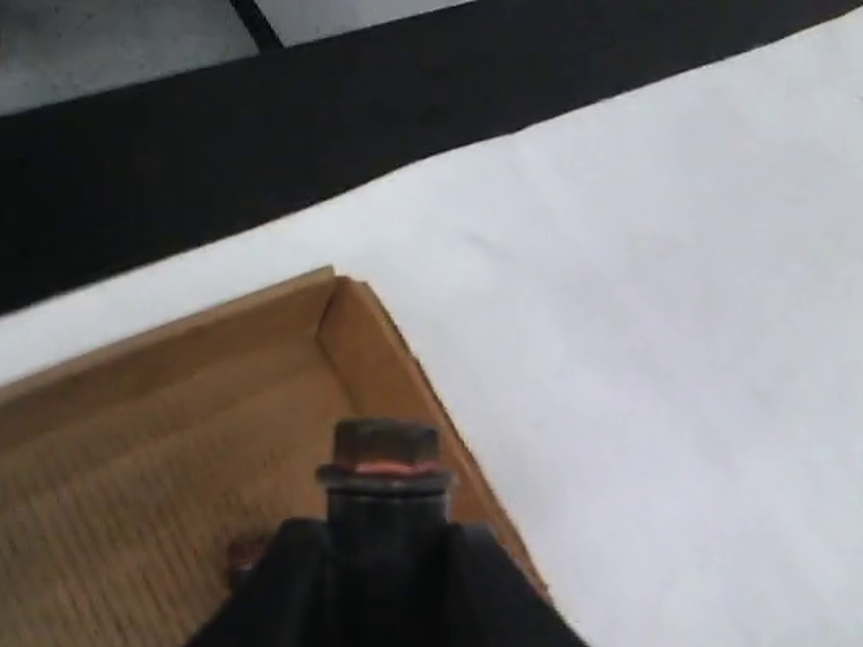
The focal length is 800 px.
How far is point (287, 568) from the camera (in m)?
0.098
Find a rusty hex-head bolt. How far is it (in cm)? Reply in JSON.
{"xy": [365, 445], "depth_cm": 11.1}
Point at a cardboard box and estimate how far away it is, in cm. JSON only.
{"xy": [41, 527], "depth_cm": 24.8}
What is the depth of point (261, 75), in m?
0.346
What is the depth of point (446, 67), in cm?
38.3
